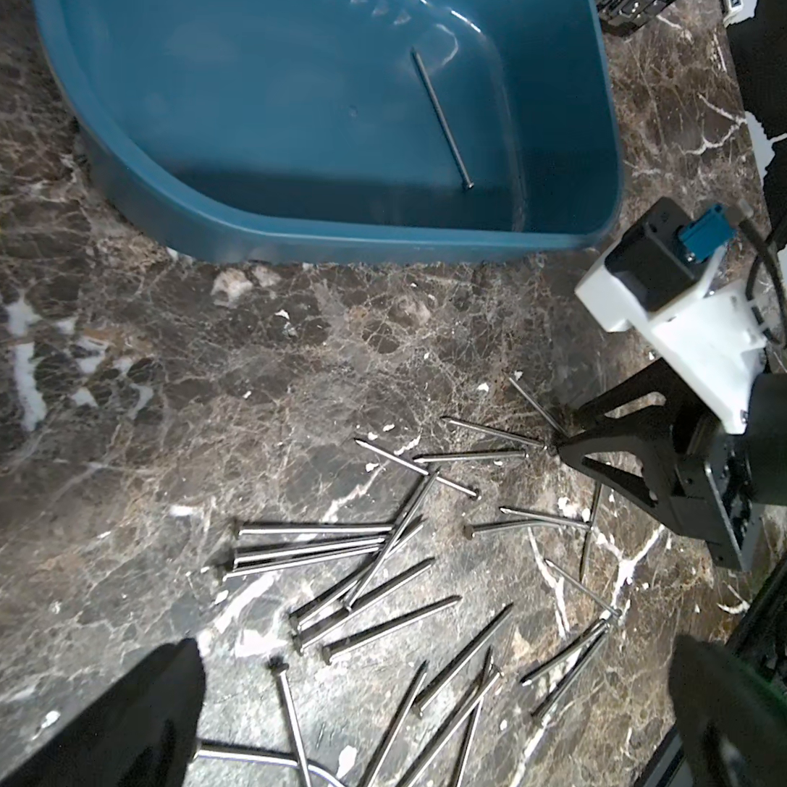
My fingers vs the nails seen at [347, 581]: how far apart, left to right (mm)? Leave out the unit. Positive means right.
-39

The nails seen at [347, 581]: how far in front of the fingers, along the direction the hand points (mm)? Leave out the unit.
90

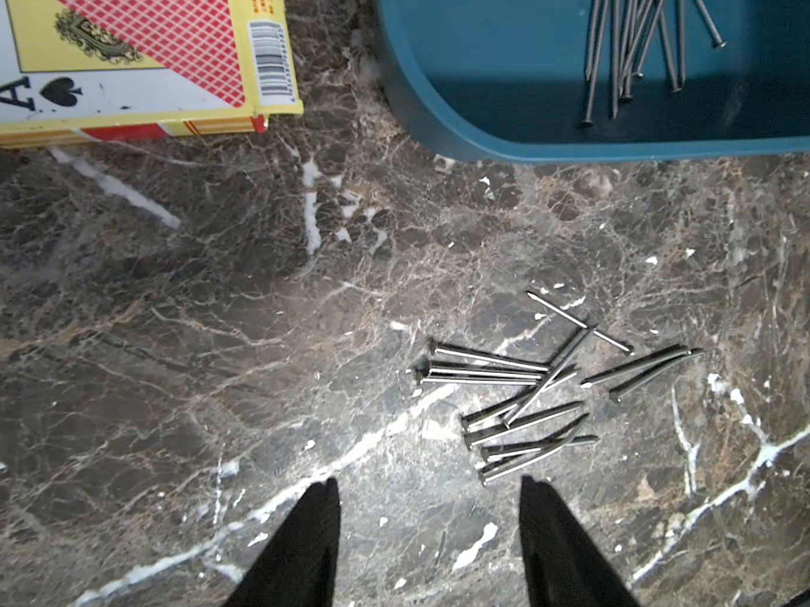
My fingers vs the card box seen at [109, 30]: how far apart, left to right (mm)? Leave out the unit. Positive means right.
-112

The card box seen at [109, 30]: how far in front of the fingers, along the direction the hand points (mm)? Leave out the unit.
97

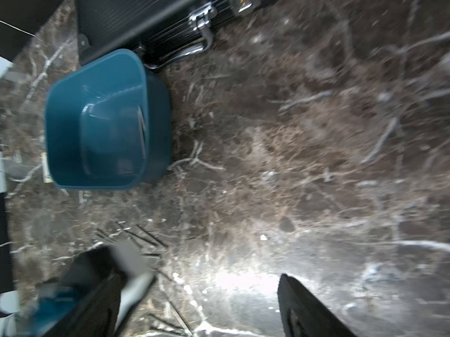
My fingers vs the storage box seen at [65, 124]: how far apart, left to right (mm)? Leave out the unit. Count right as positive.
-249

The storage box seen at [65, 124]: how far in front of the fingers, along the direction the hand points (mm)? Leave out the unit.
294

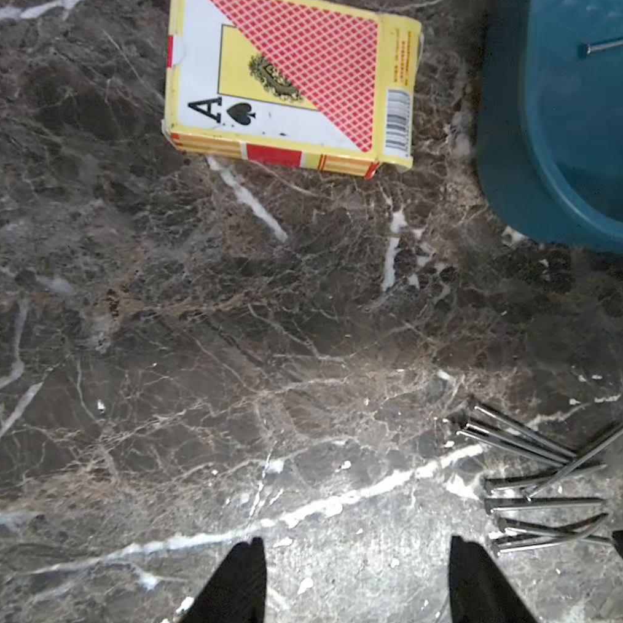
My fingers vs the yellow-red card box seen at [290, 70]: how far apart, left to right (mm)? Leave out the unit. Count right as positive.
-30

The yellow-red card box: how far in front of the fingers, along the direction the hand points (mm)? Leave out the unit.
147

